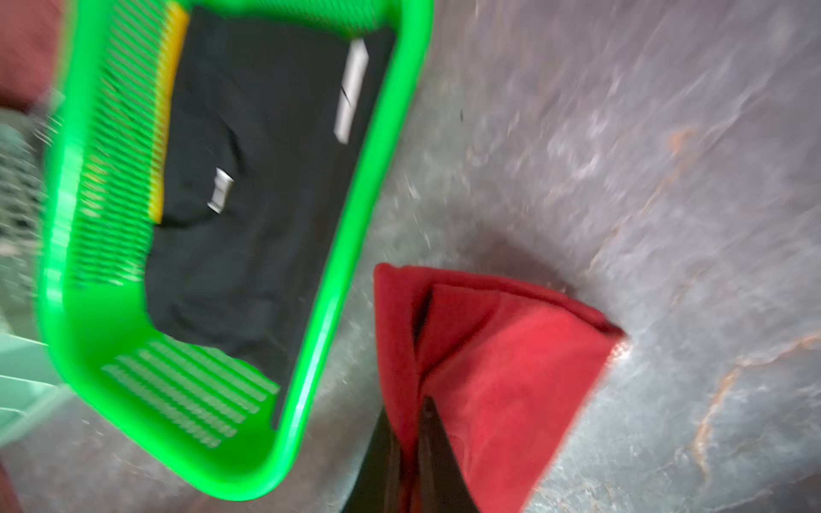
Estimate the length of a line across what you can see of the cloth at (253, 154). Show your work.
Physical size ≈ 27.4 cm
Opposite edges: (196, 344), (293, 25)
Size in the image = √((293 - 196)² + (344 - 25)²) = 333 px
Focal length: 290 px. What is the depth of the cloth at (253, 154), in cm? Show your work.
Distance = focal length · physical size / size in the image = 290 · 27.4 / 333 = 23.9 cm
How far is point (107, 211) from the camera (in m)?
0.26
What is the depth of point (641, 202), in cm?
20.9
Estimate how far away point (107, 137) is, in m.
0.24
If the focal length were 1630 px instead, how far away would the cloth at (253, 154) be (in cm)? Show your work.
Distance = focal length · physical size / size in the image = 1630 · 27.4 / 333 = 134.1 cm
